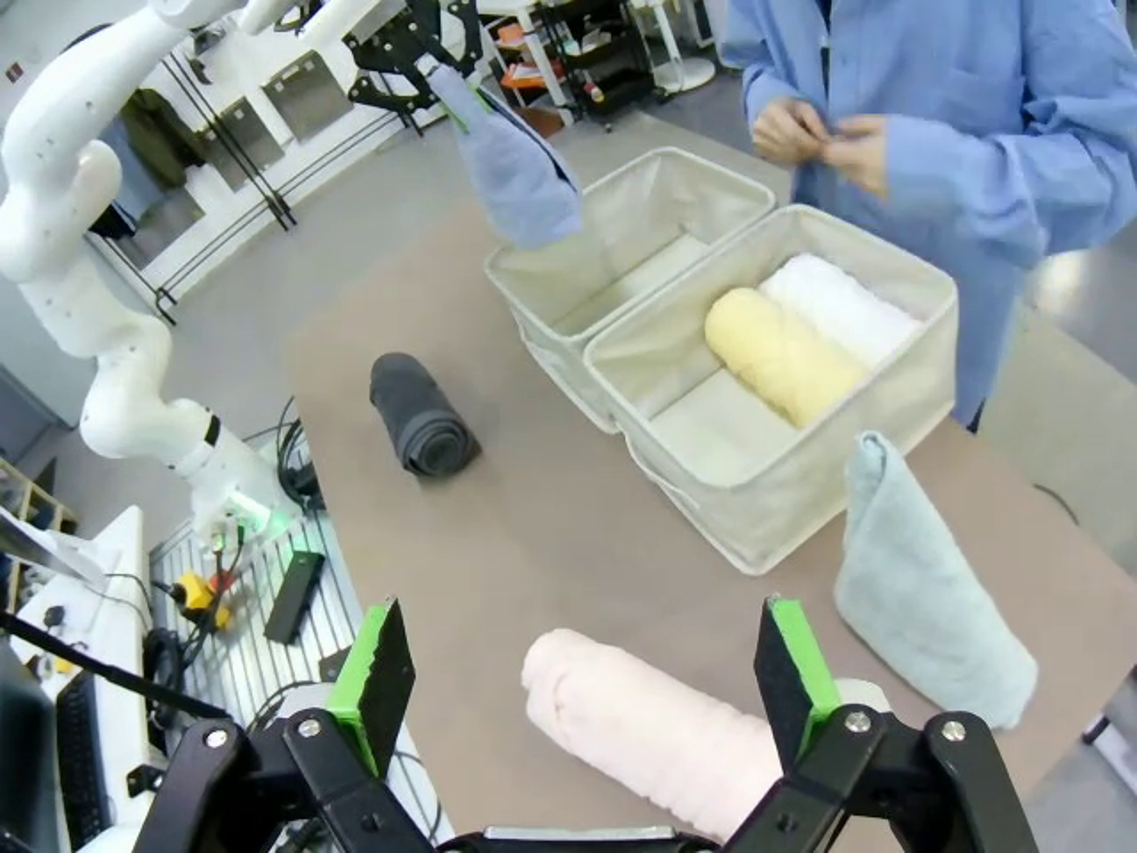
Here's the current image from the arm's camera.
To reach the dark grey towel @ (436, 445), the white roll @ (814, 288) would have to move horizontally in the image, toward the left.
In this picture, the pink roll @ (668, 741) is positioned, with respect to the dark grey towel @ (436, 445), to the right.
Carrying the dark grey towel @ (436, 445) to the yellow roll @ (779, 356) means a horizontal move to the right in the frame.
